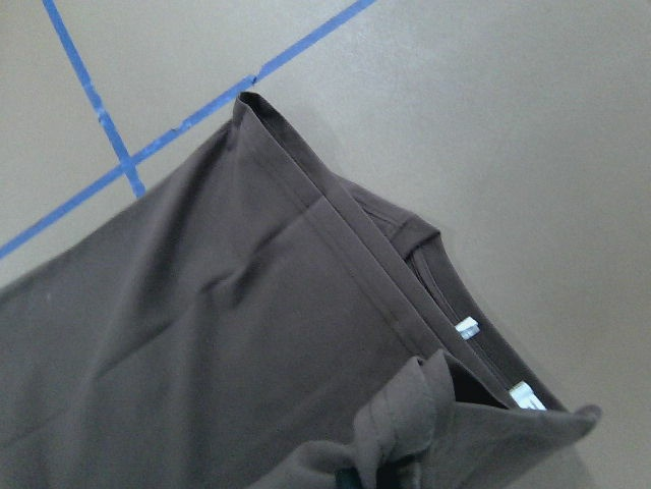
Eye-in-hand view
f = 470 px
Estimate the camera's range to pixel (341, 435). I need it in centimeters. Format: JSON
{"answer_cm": 30.5}
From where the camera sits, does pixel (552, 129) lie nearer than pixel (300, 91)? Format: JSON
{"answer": true}
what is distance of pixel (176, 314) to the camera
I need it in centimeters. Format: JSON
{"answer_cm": 34.9}
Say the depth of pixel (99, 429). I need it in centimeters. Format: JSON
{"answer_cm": 34.2}
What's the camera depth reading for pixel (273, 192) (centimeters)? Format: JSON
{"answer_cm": 35.1}
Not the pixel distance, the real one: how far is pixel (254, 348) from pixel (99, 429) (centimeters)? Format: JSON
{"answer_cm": 13.1}
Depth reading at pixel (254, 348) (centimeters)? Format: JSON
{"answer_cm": 32.9}
